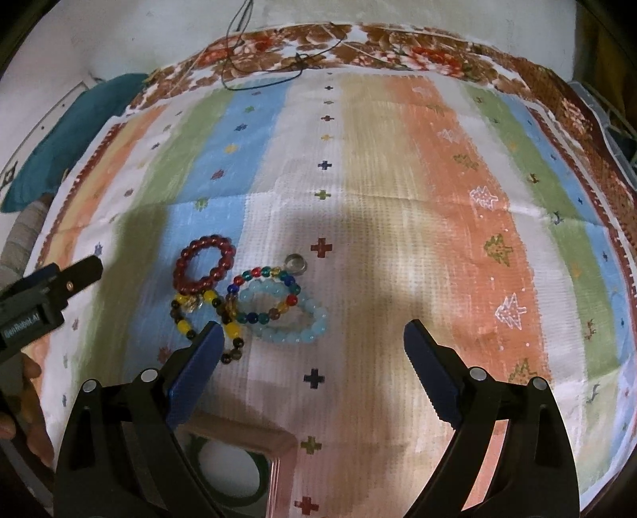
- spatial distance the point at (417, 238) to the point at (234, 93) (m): 0.49
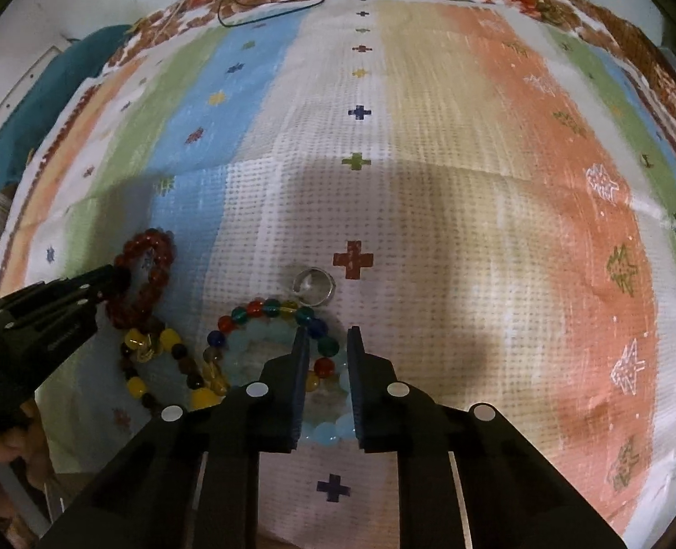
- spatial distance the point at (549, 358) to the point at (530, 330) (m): 0.02
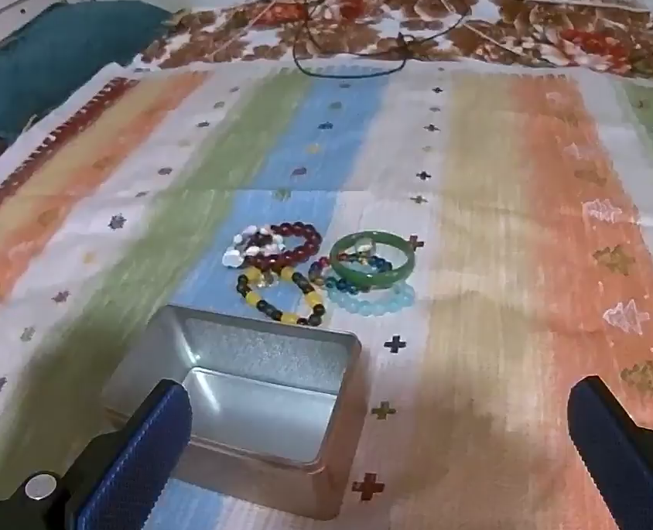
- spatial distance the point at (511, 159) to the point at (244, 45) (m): 0.65
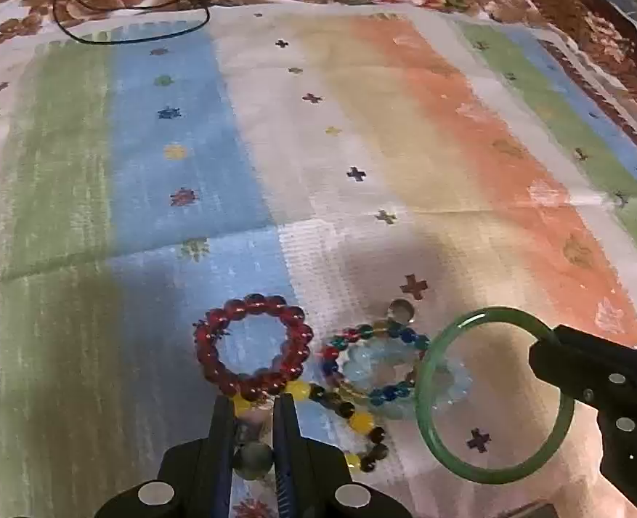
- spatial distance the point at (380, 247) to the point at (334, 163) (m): 0.09
